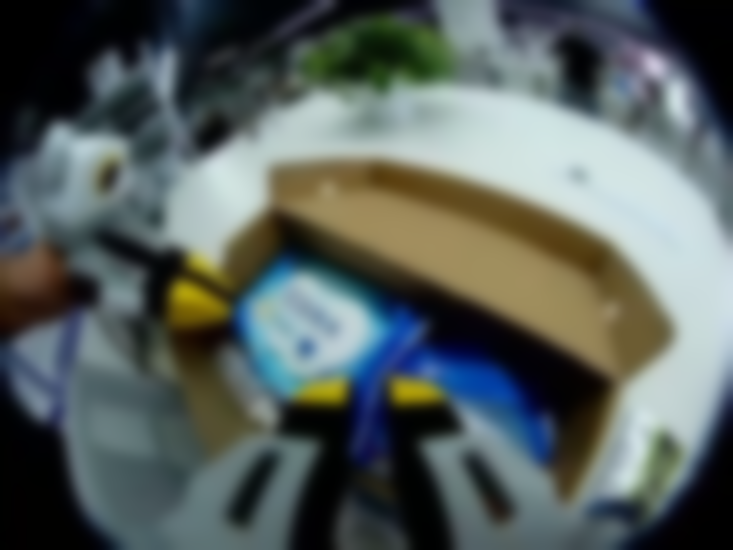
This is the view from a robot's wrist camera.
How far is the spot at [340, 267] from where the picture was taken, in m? around 0.193 metres
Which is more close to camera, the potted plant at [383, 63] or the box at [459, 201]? the box
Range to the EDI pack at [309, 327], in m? around 0.179 metres
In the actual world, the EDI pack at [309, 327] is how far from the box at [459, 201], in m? around 0.197 metres
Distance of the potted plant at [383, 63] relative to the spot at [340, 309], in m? around 0.490 metres
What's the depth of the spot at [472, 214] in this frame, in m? around 0.236 metres
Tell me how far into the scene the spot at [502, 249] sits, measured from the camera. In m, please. around 0.175 metres
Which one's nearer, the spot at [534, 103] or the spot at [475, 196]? the spot at [475, 196]
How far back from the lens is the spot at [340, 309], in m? around 0.175 metres
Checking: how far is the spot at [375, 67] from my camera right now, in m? around 0.347 metres
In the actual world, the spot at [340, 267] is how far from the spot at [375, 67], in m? around 0.427 metres
